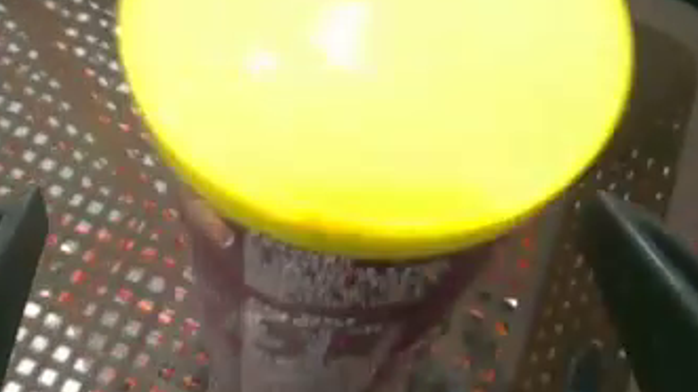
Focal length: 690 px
**Question:** depth of the surface at (55, 321)
In metres, please.
**Answer:** 0.289 meters.

**Question:** how far away is the surface at (530, 239) from the surface at (165, 93)
In metres, please.
**Answer:** 0.241 meters.

**Question:** Tell me which of the surface at (239, 163) and the surface at (102, 138) sits nearer to the lens.
**Answer:** The surface at (239, 163).

**Question:** depth of the surface at (543, 100)
In metres, please.
**Answer:** 0.117 meters.

**Question:** Which of the surface at (165, 93) and the surface at (530, 239) is at the front, depth-wise?
**Answer:** The surface at (165, 93).

**Question:** Say the depth of the surface at (117, 209). In metres, please.
**Answer:** 0.313 meters.

**Question:** Estimate the distance that separates the surface at (102, 138) and the surface at (543, 100). In metres, please.
**Answer:** 0.260 meters.

